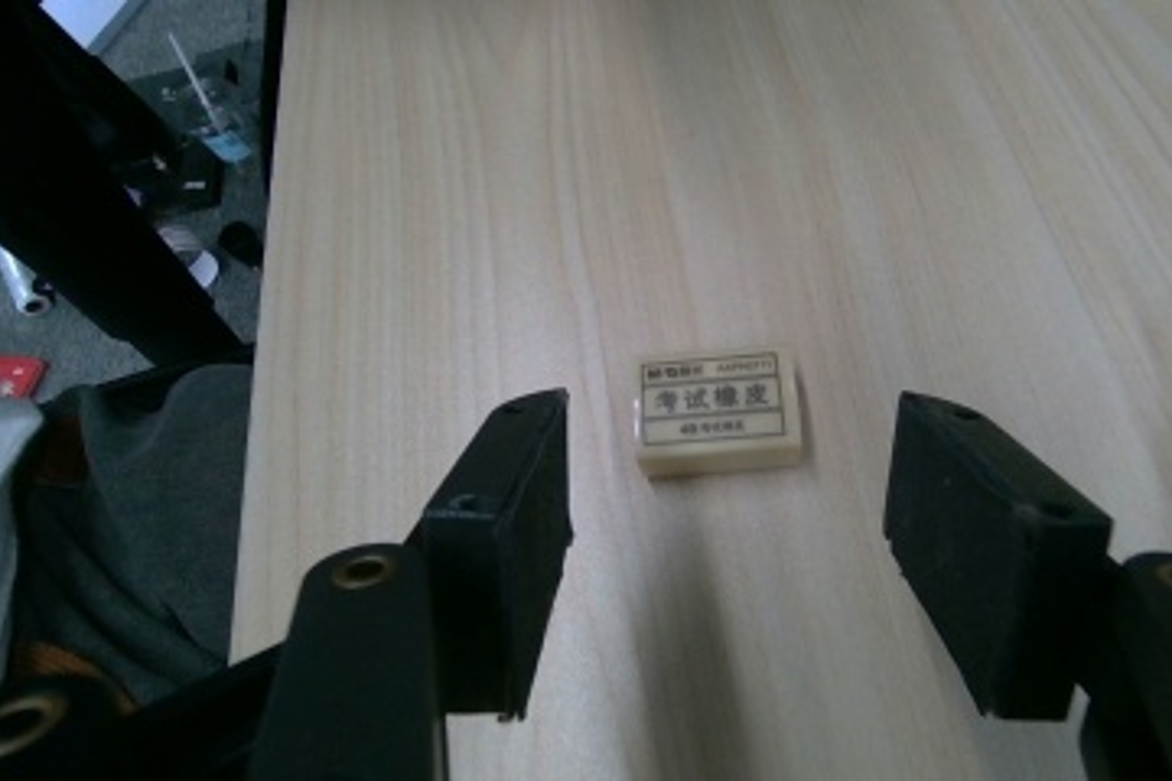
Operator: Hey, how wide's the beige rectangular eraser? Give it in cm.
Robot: About 3 centimetres.
